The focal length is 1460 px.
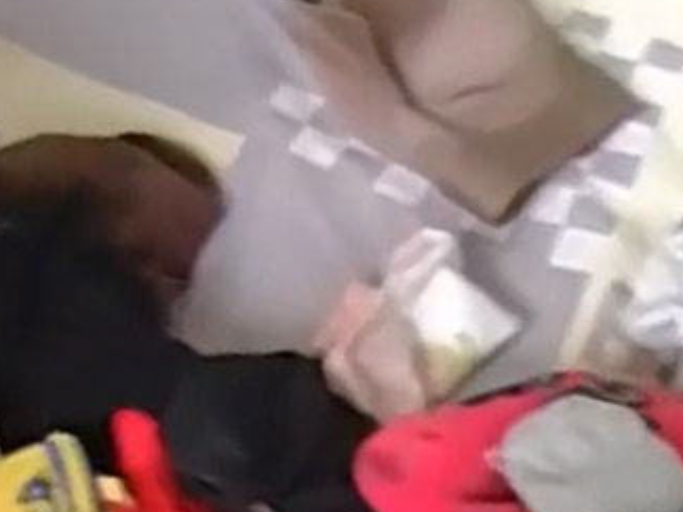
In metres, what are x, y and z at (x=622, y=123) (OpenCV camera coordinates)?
(0.147, -0.070, 0.759)

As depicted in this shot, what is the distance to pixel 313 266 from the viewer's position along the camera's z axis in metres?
0.704

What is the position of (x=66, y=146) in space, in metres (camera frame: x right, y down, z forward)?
(-0.129, -0.051, 0.687)

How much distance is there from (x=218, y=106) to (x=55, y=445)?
0.833ft

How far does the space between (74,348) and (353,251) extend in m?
0.164

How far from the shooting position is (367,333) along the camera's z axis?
63.4cm

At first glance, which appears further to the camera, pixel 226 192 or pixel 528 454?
pixel 226 192

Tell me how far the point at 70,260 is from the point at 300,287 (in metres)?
0.127

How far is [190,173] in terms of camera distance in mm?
722

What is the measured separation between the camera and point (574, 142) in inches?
29.25

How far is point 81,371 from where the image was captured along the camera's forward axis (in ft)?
1.948

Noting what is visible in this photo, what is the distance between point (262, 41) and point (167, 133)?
7.5 cm

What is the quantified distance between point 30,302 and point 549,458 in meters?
0.219

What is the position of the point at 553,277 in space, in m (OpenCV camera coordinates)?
(0.102, 0.010, 0.699)

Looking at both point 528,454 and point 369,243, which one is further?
point 369,243

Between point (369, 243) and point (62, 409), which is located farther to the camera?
point (369, 243)

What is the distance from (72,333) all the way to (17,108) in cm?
19.7

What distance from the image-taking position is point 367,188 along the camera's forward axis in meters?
0.722

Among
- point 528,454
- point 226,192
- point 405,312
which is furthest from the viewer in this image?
point 226,192

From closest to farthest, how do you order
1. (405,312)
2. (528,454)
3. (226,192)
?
(528,454) < (405,312) < (226,192)

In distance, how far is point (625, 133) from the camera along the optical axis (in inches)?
29.69

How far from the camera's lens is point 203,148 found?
2.414 ft

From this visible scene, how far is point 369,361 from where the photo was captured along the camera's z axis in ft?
2.080
